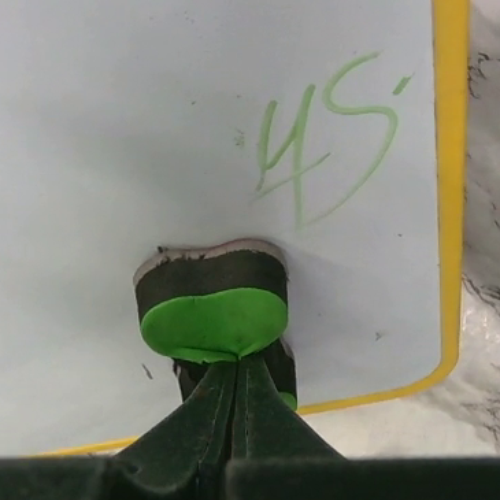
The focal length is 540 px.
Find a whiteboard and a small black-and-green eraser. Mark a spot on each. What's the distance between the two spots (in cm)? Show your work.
Whiteboard: pixel (37, 122), depth ≈ 11.2 cm
Small black-and-green eraser: pixel (211, 304), depth ≈ 13.4 cm
Offset across the image ≈ 5.2 cm
Depth offset = 13.4 − 11.2 = 2.2 cm
Total distance = √(offset across the image² + depth offset²) = √(5.2² + 2.2²) = 5.6 cm
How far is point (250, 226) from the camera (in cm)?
13.7
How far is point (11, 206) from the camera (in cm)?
12.8
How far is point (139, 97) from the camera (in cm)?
10.9
